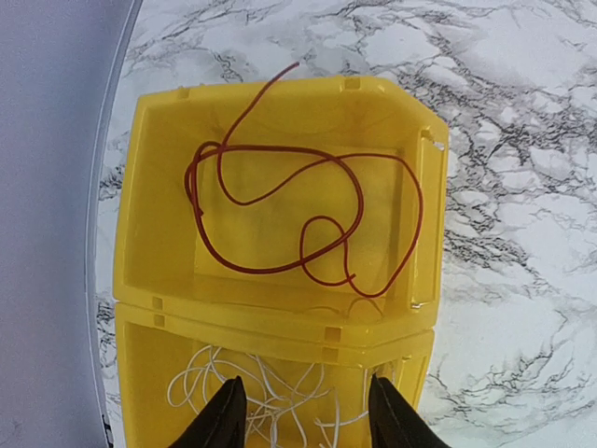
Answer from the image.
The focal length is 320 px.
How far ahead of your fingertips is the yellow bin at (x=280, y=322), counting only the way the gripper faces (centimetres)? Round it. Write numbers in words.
Four centimetres
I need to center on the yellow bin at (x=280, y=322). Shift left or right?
Left
